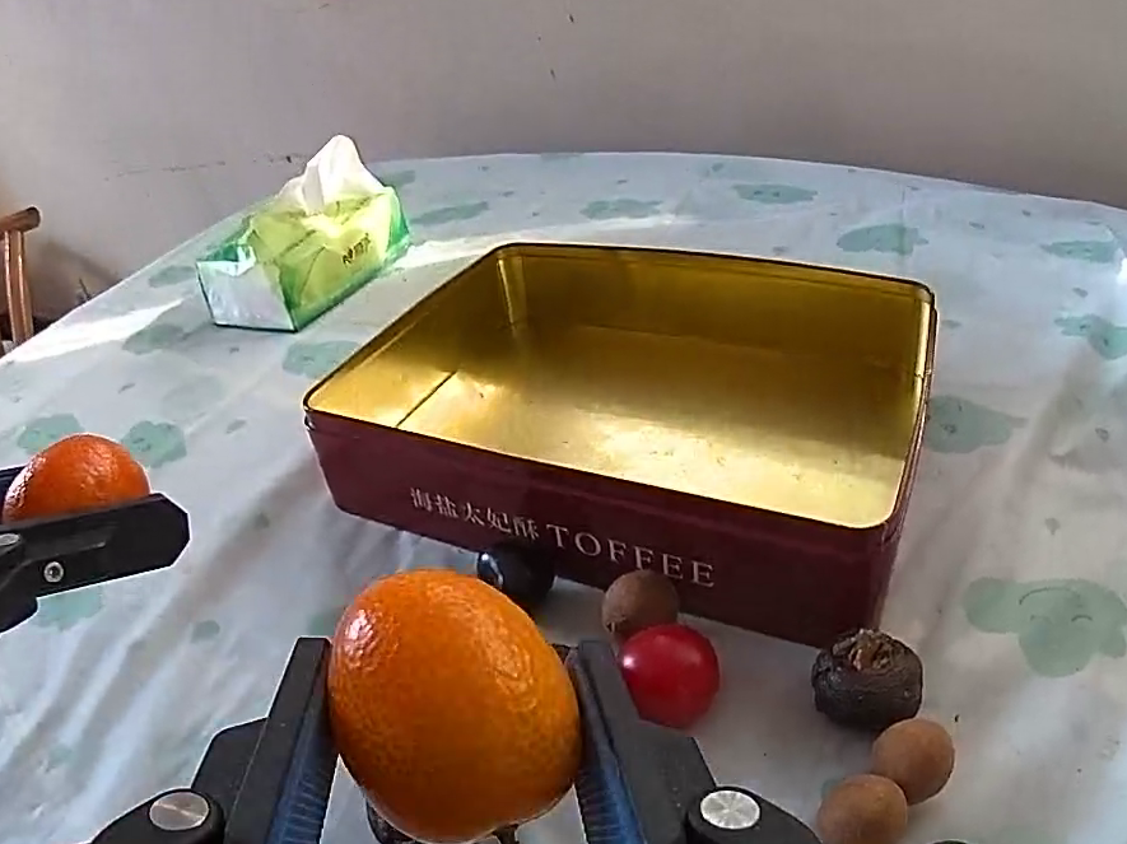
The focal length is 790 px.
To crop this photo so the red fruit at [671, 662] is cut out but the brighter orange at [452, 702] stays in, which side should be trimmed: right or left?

Right

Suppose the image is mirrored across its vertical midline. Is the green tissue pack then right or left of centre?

Right

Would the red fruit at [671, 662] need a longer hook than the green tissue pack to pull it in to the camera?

No

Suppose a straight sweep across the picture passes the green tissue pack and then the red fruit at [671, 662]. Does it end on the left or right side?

Right

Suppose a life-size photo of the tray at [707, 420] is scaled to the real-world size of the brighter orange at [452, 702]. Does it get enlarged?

No

